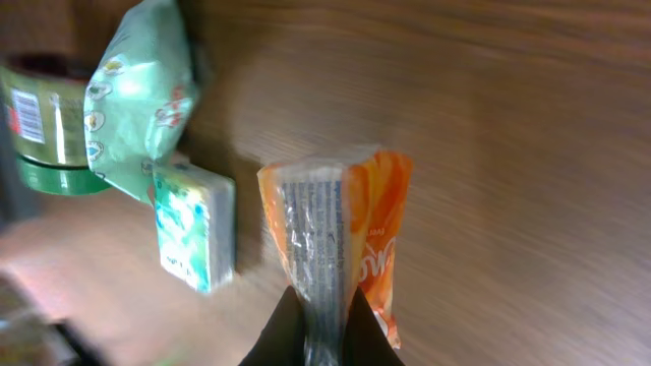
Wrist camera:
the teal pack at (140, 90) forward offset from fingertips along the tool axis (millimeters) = 105
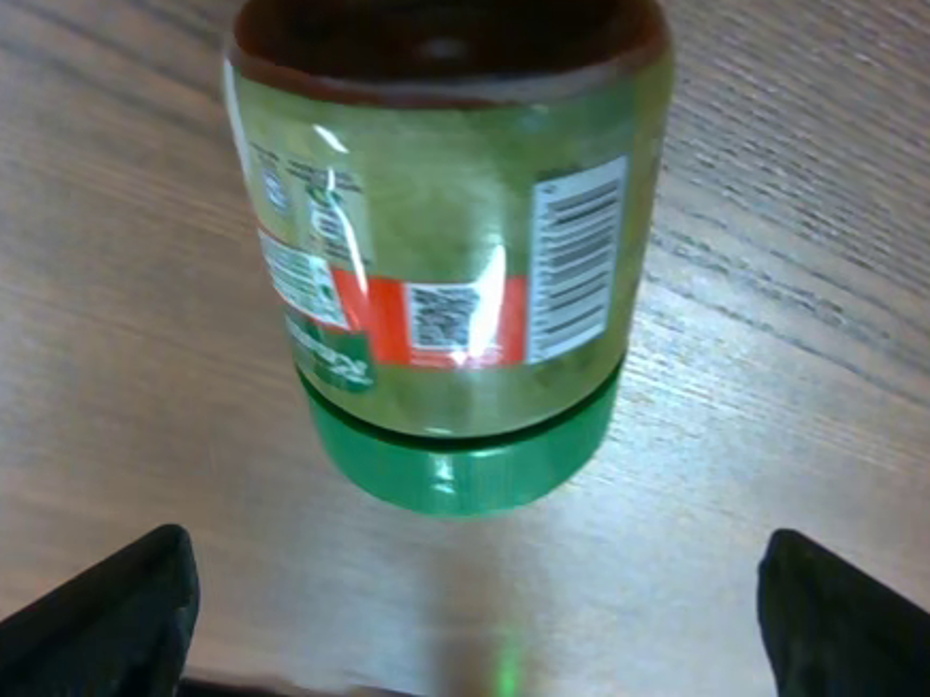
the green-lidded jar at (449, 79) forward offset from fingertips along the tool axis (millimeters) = 11
